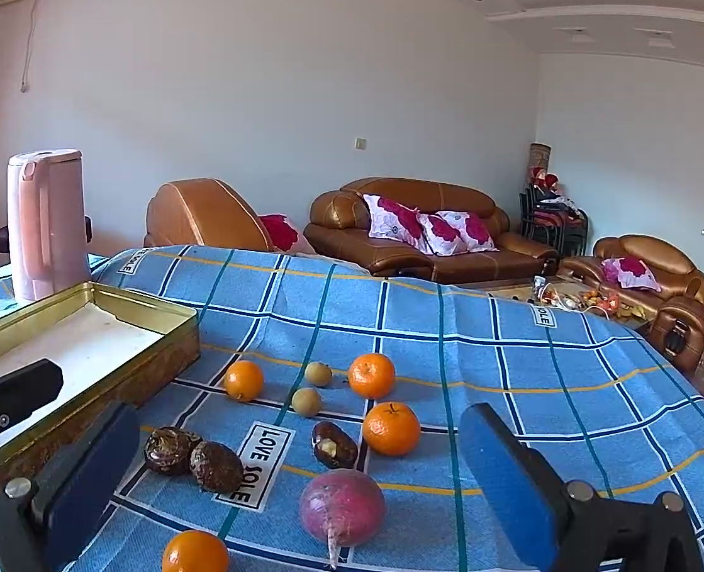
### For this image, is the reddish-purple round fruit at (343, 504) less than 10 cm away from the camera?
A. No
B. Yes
A. No

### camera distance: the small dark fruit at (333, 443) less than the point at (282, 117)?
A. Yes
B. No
A. Yes

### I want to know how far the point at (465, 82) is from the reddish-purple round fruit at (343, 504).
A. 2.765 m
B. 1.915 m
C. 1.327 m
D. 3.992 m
D. 3.992 m

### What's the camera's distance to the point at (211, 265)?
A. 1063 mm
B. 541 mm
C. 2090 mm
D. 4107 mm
B. 541 mm

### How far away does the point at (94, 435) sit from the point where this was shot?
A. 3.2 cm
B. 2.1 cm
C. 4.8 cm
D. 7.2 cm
D. 7.2 cm

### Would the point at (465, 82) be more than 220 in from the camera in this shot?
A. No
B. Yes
A. No

